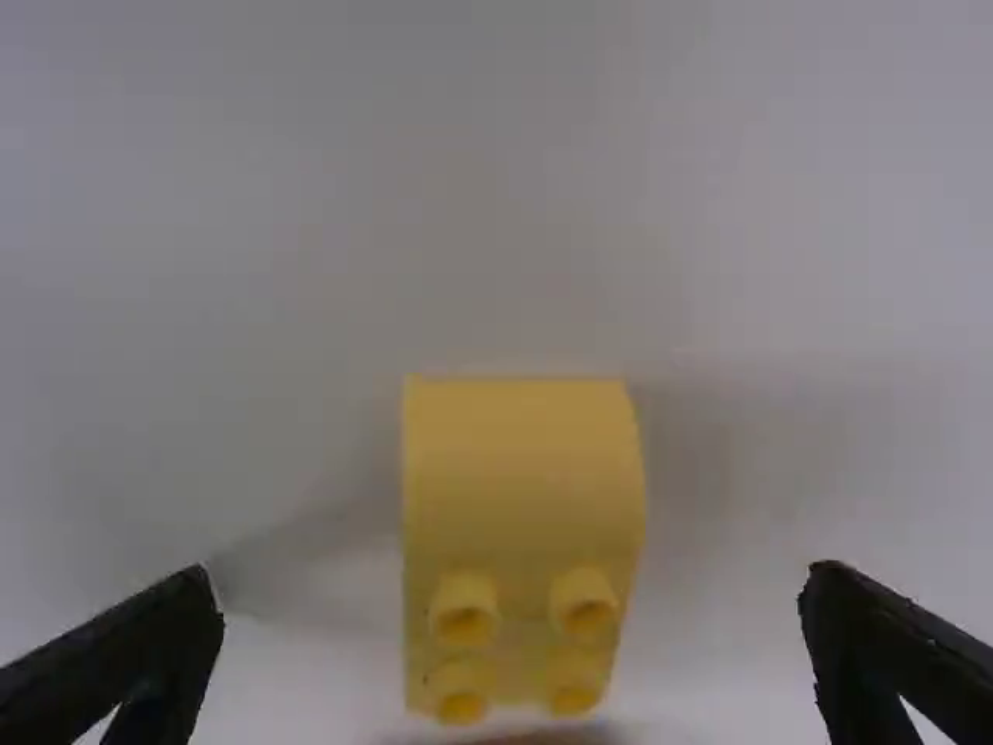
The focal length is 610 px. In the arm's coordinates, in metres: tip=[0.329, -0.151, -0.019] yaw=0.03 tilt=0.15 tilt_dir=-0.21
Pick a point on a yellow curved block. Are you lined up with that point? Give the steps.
Yellow curved block: at (526, 530)
Going straight down, the gripper lands at: (512, 598)
Gap right in the image ≈ 0.001 m
Gap up in the image ≈ 0.023 m
Image right, in the arm's axes = (cos(yaw), sin(yaw)) = (cos(0.03), sin(0.03)) = (1.000, 0.030)
Image up, in the arm's axes = (-sin(yaw), cos(yaw)) = (-0.030, 1.000)
Move = gap right · image right + gap up · image up = 0.001 · (1.000, 0.030) + 0.023 · (-0.030, 1.000) = (0.000, 0.023) m
Goal = tip + move = (0.329, -0.151) + (0.000, 0.023) = (0.329, -0.128) m
Length of the move = √(0.000² + 0.023²) = 0.023 m
Lined up (within 0.02 m)? 0.023 ≥ 0.02, so no
